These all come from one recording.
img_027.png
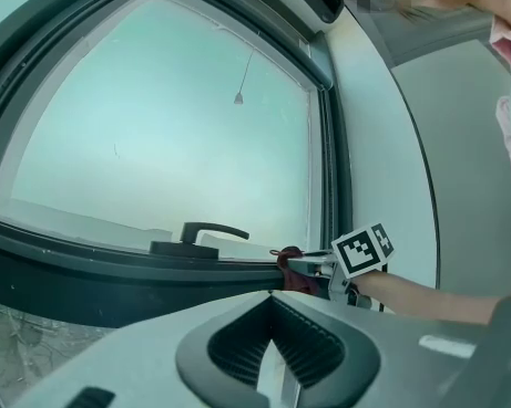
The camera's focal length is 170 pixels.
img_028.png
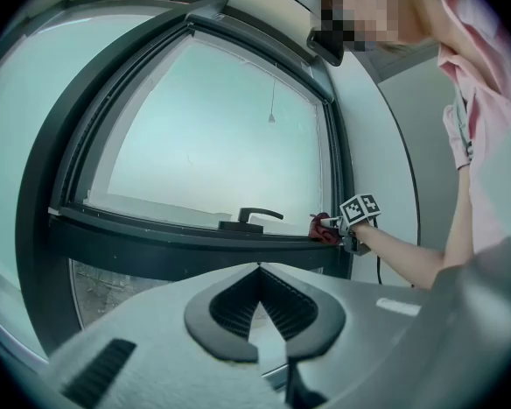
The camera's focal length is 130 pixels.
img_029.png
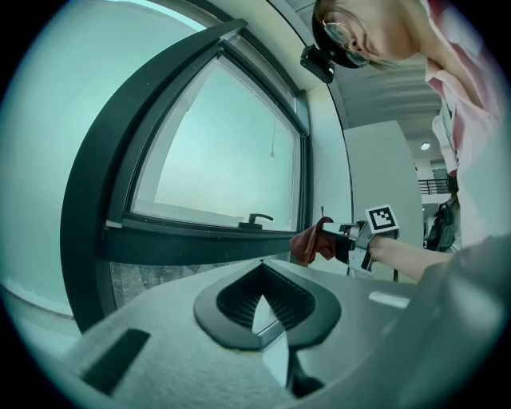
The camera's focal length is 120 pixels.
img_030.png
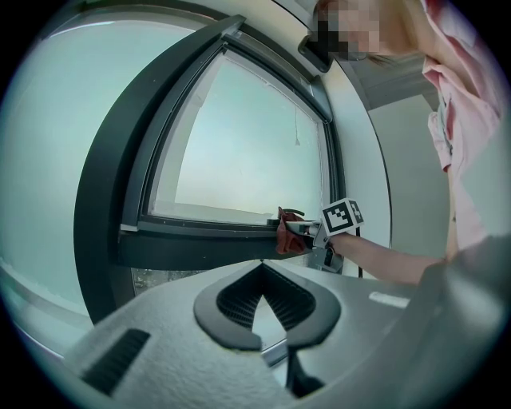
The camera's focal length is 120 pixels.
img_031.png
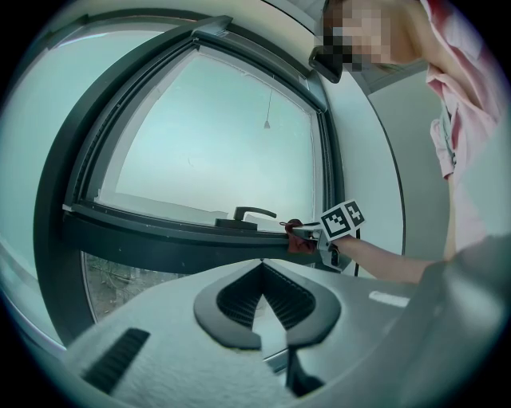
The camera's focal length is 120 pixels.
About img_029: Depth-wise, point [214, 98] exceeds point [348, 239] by 143 mm.
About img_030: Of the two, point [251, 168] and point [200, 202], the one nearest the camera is point [200, 202].
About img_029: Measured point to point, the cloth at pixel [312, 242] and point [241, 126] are 536 mm apart.
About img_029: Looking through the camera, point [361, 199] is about 583 mm away.
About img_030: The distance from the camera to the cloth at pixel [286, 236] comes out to 317 mm.
